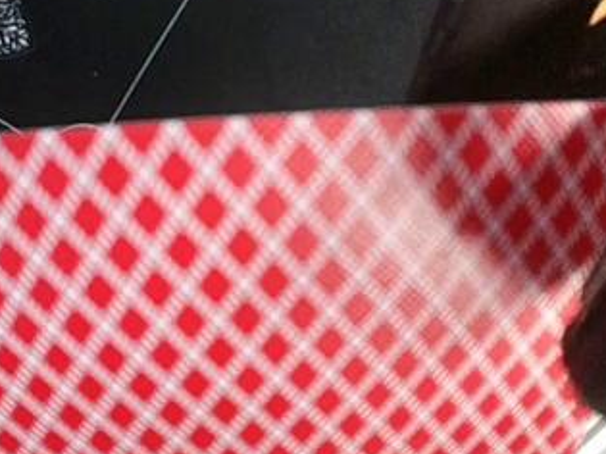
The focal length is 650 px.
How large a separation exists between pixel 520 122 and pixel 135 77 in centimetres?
15.7

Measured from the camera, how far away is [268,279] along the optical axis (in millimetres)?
43

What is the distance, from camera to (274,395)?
0.048 metres

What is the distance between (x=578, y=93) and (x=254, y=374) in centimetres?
3.7

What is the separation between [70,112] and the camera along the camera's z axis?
0.180 m

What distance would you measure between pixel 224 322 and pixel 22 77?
15.9 cm

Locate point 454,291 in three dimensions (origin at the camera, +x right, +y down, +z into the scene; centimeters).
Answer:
(1.1, 0.5, 4.6)

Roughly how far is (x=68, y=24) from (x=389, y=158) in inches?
6.26

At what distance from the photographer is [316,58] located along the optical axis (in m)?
0.189

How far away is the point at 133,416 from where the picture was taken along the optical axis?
0.047m

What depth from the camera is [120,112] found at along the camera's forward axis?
0.183 m

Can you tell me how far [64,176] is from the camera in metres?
0.038

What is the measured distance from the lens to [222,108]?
18.9cm

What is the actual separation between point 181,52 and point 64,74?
0.116ft

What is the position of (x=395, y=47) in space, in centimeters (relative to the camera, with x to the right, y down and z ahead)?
(2.9, -5.4, 19.2)

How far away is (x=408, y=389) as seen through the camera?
49 millimetres

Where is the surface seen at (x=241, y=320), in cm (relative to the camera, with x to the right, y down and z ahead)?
(-0.4, 0.6, 4.4)
